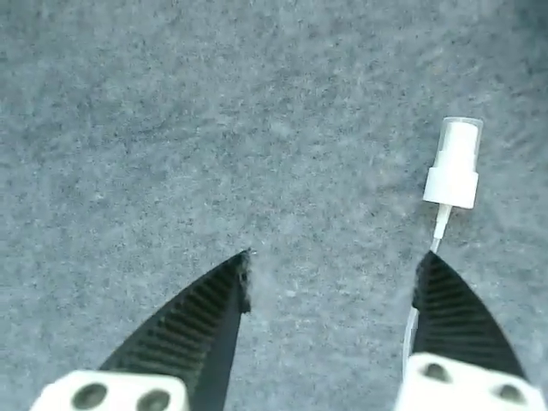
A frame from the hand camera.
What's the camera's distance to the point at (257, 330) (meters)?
0.227
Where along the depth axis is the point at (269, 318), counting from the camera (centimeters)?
22.5
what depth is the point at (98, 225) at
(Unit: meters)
0.236
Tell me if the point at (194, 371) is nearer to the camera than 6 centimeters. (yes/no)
no
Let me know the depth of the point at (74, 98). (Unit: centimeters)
22.7
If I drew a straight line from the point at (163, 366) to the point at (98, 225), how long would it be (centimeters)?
17.6
